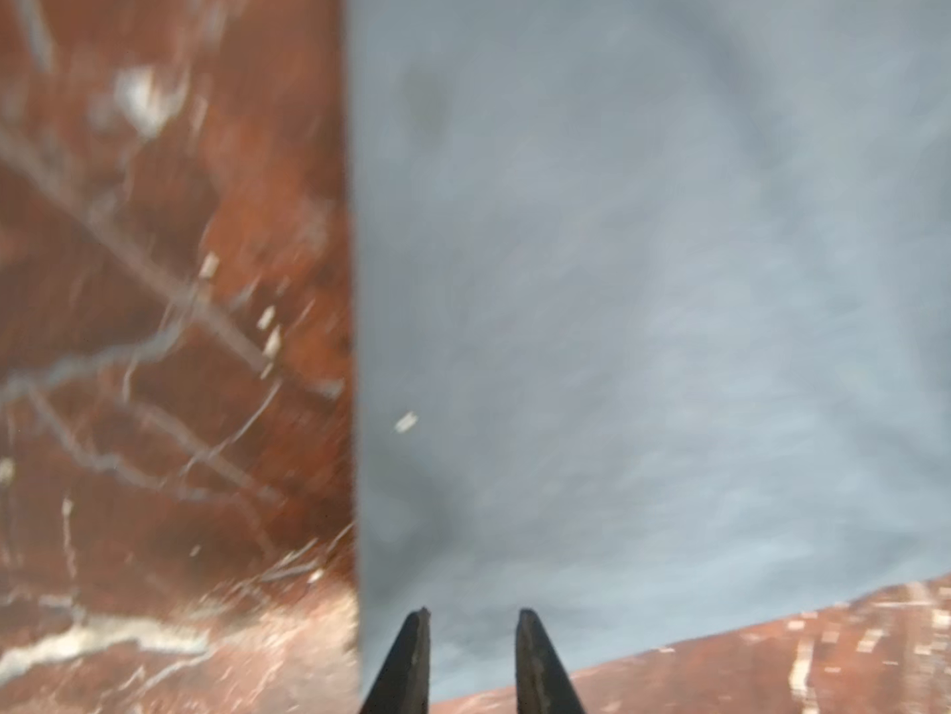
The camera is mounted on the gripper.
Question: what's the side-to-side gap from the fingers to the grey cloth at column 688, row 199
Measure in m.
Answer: right 0.062 meters

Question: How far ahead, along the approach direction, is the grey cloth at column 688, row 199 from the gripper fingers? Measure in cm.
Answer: about 7.1 centimeters

